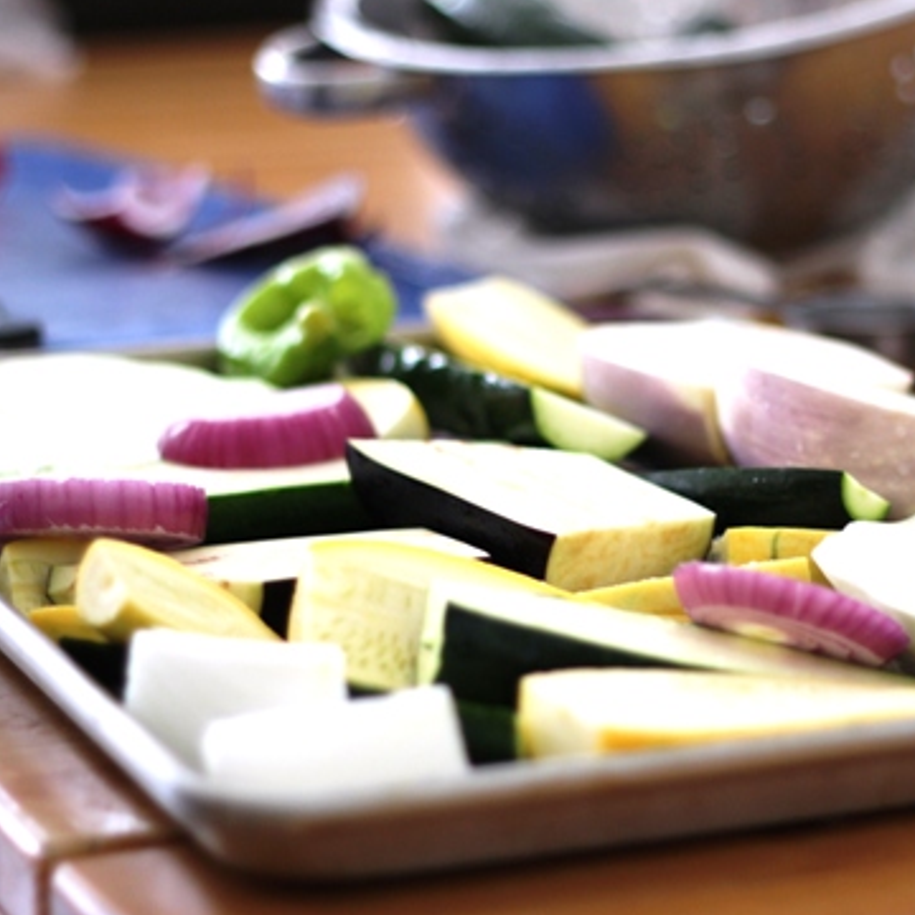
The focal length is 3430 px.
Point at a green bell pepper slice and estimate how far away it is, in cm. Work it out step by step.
Location: (306, 316)
Edges: (222, 359), (387, 278)
Size in pixels = √((387 − 222)² + (359 − 278)²) = 184 px
True size ≈ 5.8 cm
Distance = focal length × true size ÷ size in pixels = 3430 × 5.8 ÷ 184 = 108.1 cm
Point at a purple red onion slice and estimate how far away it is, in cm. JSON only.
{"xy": [87, 512], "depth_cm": 87.6}
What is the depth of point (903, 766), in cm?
76.6
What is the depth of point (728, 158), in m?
1.35
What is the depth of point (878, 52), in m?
1.33
